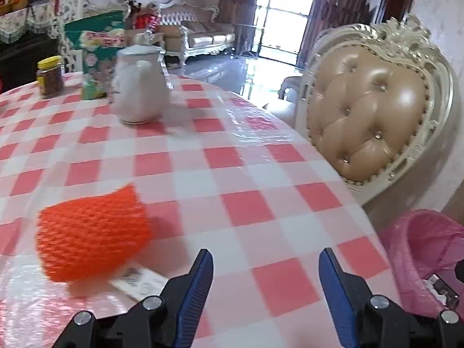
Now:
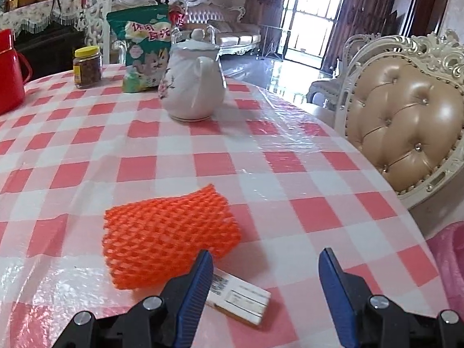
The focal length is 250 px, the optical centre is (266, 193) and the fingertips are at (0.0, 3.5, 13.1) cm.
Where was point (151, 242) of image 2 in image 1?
[70, 236]
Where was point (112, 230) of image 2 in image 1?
[42, 227]
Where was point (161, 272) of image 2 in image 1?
[81, 265]
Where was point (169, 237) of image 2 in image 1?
[84, 232]
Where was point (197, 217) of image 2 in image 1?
[109, 213]
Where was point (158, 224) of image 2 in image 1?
[76, 220]
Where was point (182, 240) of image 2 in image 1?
[95, 234]
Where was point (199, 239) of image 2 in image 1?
[110, 233]
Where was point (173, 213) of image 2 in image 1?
[88, 210]
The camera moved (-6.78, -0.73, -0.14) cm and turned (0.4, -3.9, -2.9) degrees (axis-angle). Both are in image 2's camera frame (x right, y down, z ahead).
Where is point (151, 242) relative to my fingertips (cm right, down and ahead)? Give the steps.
Same point in image 1: (70, 236)
Lens distortion: too large to triangulate
Depth ~ 17.2 cm
Right of the camera ~ -8.7 cm
Down from the camera ~ 3.7 cm
Offset = (right, down, depth) - fingertips = (-8.7, 3.7, 17.2) - (0.0, 3.5, 13.1) = (-8.7, 0.2, 4.1) cm
Would the fingertips close on that exact spot? no
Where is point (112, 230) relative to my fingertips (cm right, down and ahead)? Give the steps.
Same point in image 1: (42, 227)
Lens distortion: too large to triangulate
Depth ~ 16.7 cm
Right of the camera ~ -12.0 cm
Down from the camera ~ 2.9 cm
Offset = (right, down, depth) - fingertips = (-12.0, 2.9, 16.7) - (0.0, 3.5, 13.1) = (-12.0, -0.6, 3.6) cm
Would the fingertips close on that exact spot? no
